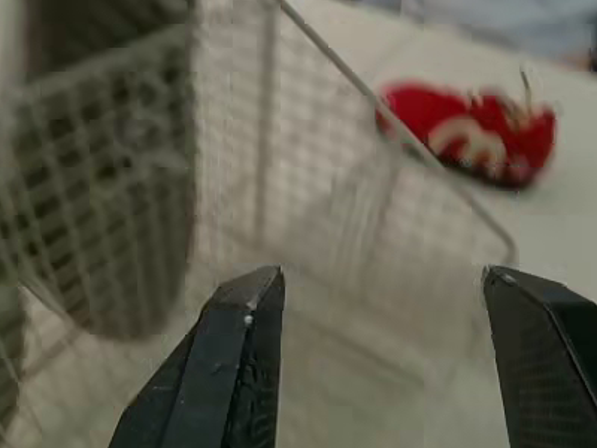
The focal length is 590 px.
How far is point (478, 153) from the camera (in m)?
0.475
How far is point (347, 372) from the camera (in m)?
0.345
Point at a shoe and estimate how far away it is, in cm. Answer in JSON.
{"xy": [482, 135], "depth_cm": 47.5}
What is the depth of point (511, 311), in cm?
8.9
